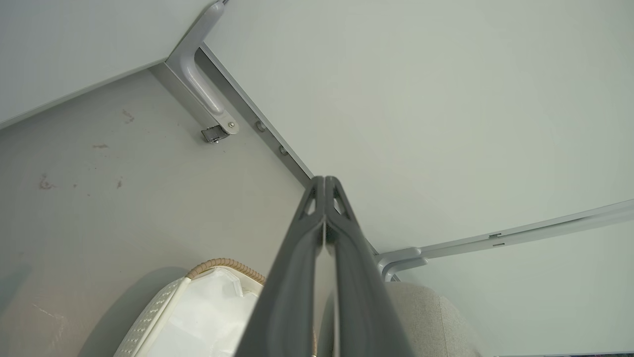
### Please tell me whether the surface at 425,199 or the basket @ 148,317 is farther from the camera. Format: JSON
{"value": "surface at 425,199"}

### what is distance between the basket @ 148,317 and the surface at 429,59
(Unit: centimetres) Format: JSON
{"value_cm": 64.1}

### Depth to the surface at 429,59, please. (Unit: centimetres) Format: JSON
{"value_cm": 49.5}

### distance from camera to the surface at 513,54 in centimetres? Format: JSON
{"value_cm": 45.0}

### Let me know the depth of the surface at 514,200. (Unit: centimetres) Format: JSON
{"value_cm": 65.7}

